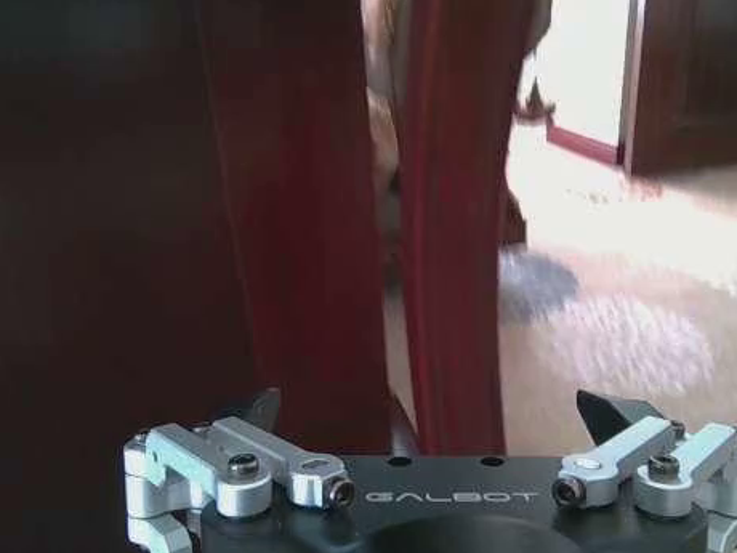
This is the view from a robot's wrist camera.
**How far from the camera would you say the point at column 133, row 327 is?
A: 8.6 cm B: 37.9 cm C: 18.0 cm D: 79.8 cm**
D

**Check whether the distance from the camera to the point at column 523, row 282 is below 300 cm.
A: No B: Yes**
B

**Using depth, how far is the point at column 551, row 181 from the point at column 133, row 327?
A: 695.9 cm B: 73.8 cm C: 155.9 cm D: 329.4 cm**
C

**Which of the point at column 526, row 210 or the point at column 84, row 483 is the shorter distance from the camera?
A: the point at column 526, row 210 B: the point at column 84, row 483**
B

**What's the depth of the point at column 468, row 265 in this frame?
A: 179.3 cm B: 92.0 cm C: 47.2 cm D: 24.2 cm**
C

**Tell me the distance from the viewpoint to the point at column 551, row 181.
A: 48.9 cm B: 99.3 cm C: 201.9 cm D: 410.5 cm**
C

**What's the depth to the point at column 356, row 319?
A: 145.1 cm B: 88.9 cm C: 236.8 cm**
B

